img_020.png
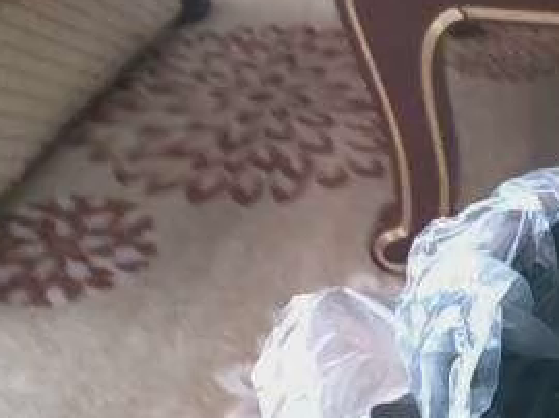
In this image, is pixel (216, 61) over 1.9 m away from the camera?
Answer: no
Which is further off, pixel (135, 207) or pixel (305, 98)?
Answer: pixel (305, 98)
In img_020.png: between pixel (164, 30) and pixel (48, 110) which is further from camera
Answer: pixel (164, 30)
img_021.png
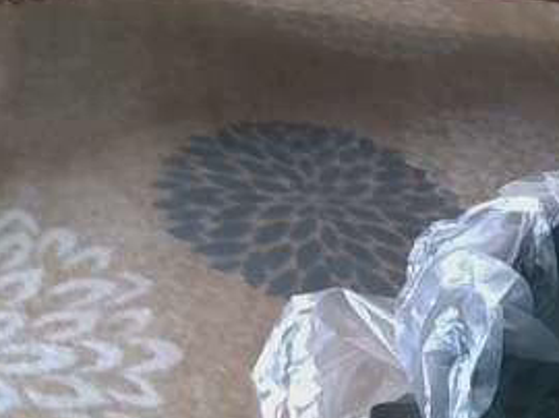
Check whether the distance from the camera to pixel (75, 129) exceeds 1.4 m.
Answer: no
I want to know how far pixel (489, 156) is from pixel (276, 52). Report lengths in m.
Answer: 0.361 m
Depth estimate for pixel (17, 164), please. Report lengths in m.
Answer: 0.905 m
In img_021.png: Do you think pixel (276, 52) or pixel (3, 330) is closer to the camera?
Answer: pixel (3, 330)
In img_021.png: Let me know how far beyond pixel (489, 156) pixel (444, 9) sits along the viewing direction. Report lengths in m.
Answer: 0.438 m
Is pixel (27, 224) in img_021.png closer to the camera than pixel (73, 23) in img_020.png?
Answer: yes
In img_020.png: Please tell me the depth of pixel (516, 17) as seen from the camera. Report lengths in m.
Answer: 0.682 m
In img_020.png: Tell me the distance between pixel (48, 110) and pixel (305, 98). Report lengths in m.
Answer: 0.369 m
